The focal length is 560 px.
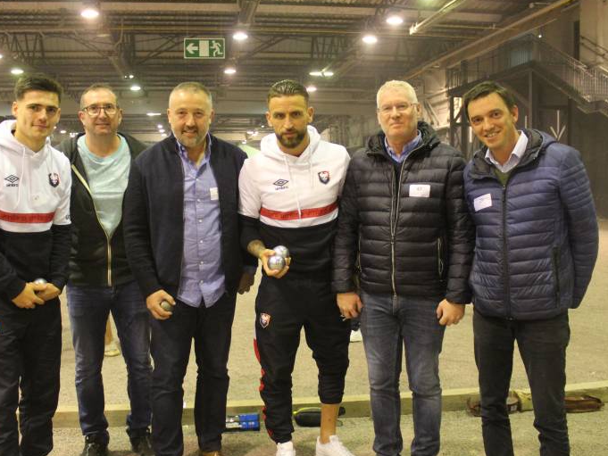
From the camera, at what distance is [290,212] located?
3.26 m

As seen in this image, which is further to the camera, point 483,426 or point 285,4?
point 285,4

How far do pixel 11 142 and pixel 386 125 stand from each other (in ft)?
6.55

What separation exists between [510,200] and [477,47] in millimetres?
18226

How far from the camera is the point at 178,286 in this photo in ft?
10.5

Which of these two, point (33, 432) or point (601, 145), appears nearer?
point (33, 432)

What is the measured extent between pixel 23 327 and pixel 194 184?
119 cm

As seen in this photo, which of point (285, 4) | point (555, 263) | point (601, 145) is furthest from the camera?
point (601, 145)

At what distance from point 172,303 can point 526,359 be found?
1902 mm

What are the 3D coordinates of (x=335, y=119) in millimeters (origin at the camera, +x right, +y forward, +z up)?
(1955, 35656, 6871)

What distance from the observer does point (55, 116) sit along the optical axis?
304 cm

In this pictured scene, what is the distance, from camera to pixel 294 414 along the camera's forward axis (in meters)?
4.13

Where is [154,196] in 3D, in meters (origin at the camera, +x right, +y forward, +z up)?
(-0.85, 3.17, 0.18)

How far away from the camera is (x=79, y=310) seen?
3.39m

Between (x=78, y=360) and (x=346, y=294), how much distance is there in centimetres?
171

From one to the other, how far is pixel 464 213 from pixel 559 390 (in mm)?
998

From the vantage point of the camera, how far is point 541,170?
282cm

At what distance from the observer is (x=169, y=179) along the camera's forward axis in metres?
3.18

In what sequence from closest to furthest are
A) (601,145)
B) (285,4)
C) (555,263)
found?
1. (555,263)
2. (285,4)
3. (601,145)

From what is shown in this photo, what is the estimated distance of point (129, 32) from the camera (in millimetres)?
18508

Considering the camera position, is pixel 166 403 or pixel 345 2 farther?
pixel 345 2

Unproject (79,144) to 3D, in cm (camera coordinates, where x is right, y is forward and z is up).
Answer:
(-141, 348, 53)

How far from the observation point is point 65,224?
3133 mm
